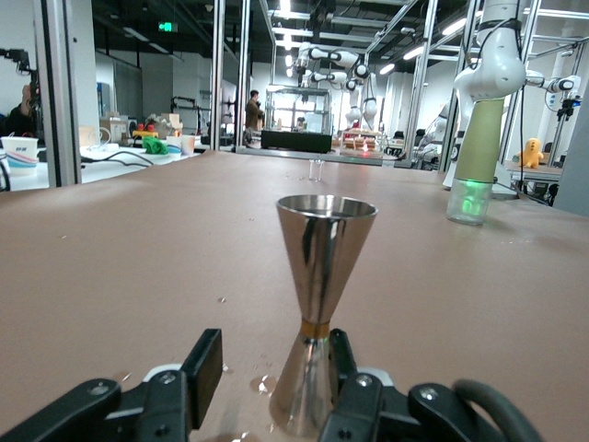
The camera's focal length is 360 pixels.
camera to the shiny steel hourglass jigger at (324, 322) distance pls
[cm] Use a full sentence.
From where the picture was taken, the shiny steel hourglass jigger at (324, 322) is about 17.7 cm away.
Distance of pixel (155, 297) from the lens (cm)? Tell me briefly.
Measured from the camera, pixel (155, 297) is 31.0 cm away.
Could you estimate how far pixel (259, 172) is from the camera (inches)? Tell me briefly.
In camera coordinates, pixel (259, 172) has a depth of 46.2 in.
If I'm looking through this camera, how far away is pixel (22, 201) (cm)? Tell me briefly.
Measured from the camera, pixel (22, 201) is 57.4 cm away.
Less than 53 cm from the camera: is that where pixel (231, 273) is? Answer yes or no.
yes
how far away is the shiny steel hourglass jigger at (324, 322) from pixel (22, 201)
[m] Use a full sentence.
As the crow flies, pixel (22, 201) to the shiny steel hourglass jigger at (324, 322) is 0.613 m.
